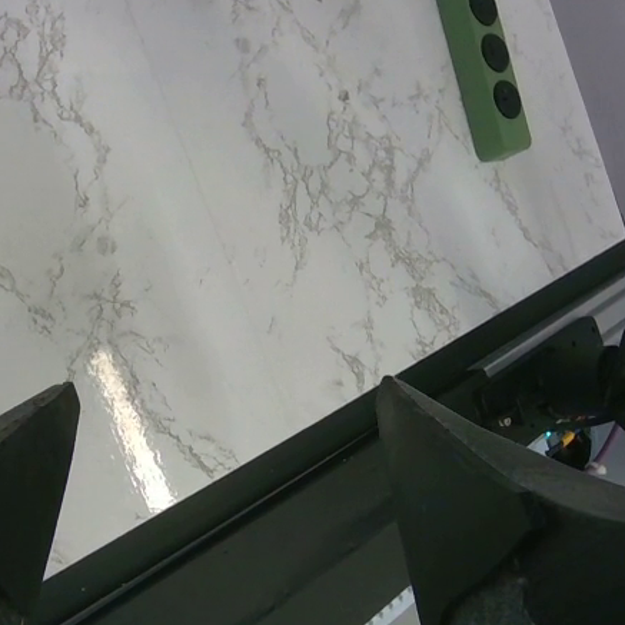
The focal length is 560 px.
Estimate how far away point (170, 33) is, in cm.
39.1
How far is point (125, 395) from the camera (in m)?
0.347
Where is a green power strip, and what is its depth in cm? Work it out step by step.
Pixel: (498, 123)
Endpoints: (457, 73), (509, 59)
Apparent size = √((509 - 457)² + (73 - 59)²) = 54 px
Physical size ≈ 5.0 cm
Depth = focal length × physical size / apparent size = 560 × 5.0 / 54 = 51.9 cm
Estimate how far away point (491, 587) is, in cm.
8.4
